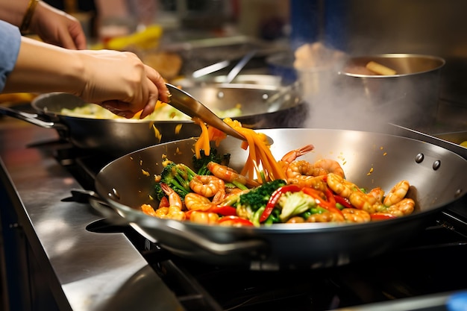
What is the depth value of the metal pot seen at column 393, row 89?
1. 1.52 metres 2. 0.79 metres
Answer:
1. 1.52 metres
